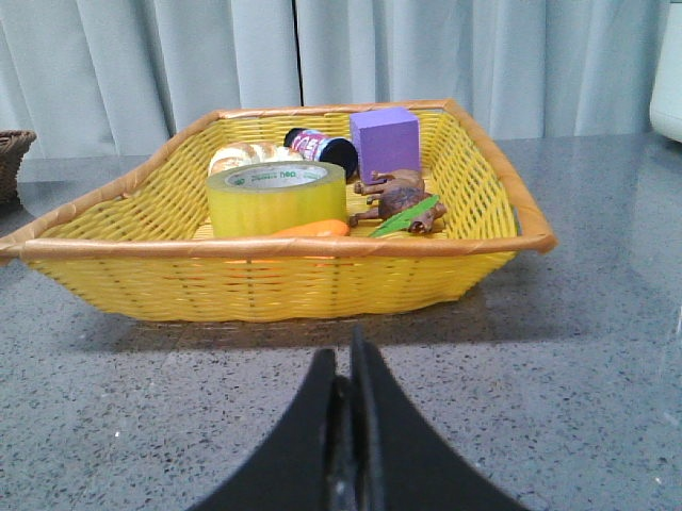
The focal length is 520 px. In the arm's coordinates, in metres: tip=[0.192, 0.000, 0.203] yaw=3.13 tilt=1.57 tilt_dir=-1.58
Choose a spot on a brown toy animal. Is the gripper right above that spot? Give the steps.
Brown toy animal: pixel (400, 199)
Going straight down, the gripper lands: below the picture
Offset right in the picture ≈ 0.039 m
Offset up in the picture ≈ 0.303 m
Picture right, in the arm's axes = (cos(yaw), sin(yaw)) = (cos(3.13), sin(3.13)) = (-1.000, 0.012)
Picture up, in the arm's axes = (-sin(yaw), cos(yaw)) = (-0.012, -1.000)
Move = offset right × picture right + offset up × picture up = 0.039 × (-1.000, 0.012) + 0.303 × (-0.012, -1.000) = (-0.043, -0.303) m
Goal = tip + move = (0.192, 0.000) + (-0.043, -0.303) = (0.149, -0.303) m
Distance to move = √((-0.043)² + (-0.303)²) = 0.306 m
Lined up (within 0.02 m)? 0.306 ≥ 0.02, so no
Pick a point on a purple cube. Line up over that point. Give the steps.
Purple cube: pixel (385, 142)
Going straight down, the gripper lands: below the picture
Offset right in the picture ≈ 0.038 m
Offset up in the picture ≈ 0.419 m
Picture right, in the arm's axes = (cos(yaw), sin(yaw)) = (cos(3.13), sin(3.13)) = (-1.000, 0.012)
Picture up, in the arm's axes = (-sin(yaw), cos(yaw)) = (-0.012, -1.000)
Move = offset right × picture right + offset up × picture up = 0.038 × (-1.000, 0.012) + 0.419 × (-0.012, -1.000) = (-0.043, -0.419) m
Goal = tip + move = (0.192, 0.000) + (-0.043, -0.419) = (0.149, -0.419) m
Distance to move = √((-0.043)² + (-0.419)²) = 0.421 m
Lined up before moving (within 0.02 m)? 0.421 ≥ 0.02, so no
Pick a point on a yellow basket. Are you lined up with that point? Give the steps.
Yellow basket: pixel (277, 279)
Going straight down, the gripper lands: below the picture
Offset right in the picture ≈ -0.041 m
Offset up in the picture ≈ 0.162 m
Picture right, in the arm's axes = (cos(yaw), sin(yaw)) = (cos(3.13), sin(3.13)) = (-1.000, 0.012)
Picture up, in the arm's axes = (-sin(yaw), cos(yaw)) = (-0.012, -1.000)
Move = offset right × picture right + offset up × picture up = -0.041 × (-1.000, 0.012) + 0.162 × (-0.012, -1.000) = (0.039, -0.162) m
Goal = tip + move = (0.192, 0.000) + (0.039, -0.162) = (0.231, -0.162) m
Distance to move = √(0.039² + (-0.162)²) = 0.167 m
Lined up (within 0.02 m)? 0.167 ≥ 0.02, so no
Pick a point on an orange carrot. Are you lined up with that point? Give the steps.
Orange carrot: pixel (309, 228)
Going straight down, the gripper lands: below the picture
Offset right in the picture ≈ -0.025 m
Offset up in the picture ≈ 0.209 m
Picture right, in the arm's axes = (cos(yaw), sin(yaw)) = (cos(3.13), sin(3.13)) = (-1.000, 0.012)
Picture up, in the arm's axes = (-sin(yaw), cos(yaw)) = (-0.012, -1.000)
Move = offset right × picture right + offset up × picture up = -0.025 × (-1.000, 0.012) + 0.209 × (-0.012, -1.000) = (0.022, -0.209) m
Goal = tip + move = (0.192, 0.000) + (0.022, -0.209) = (0.214, -0.209) m
Distance to move = √(0.022² + (-0.209)²) = 0.210 m
Lined up (within 0.02 m)? 0.210 ≥ 0.02, so no
